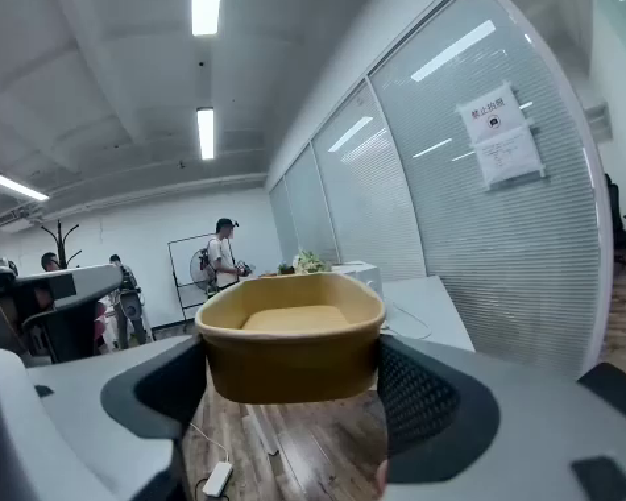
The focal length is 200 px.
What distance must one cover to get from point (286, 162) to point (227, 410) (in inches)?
136.20

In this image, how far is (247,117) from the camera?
10.737 ft

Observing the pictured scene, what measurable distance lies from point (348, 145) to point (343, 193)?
50.1cm

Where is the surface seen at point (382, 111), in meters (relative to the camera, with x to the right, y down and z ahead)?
(0.571, -1.076, 1.347)

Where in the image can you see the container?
(291, 335)

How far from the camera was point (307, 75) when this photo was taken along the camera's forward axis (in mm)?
1986

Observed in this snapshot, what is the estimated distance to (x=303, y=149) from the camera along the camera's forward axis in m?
2.595

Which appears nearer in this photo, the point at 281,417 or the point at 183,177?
the point at 281,417

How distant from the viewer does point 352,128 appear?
1701 millimetres

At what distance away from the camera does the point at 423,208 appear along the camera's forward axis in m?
1.338

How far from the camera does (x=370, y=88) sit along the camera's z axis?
1333 millimetres

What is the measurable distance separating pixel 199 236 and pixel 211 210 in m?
0.685

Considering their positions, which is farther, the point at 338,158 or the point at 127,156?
the point at 127,156

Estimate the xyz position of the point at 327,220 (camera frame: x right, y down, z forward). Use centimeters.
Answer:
(19.2, -38.5, 257.9)

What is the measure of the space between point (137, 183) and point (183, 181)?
3.632ft

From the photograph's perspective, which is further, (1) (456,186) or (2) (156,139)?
(2) (156,139)

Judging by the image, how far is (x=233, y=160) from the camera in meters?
4.267

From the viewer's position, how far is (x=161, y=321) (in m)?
3.630
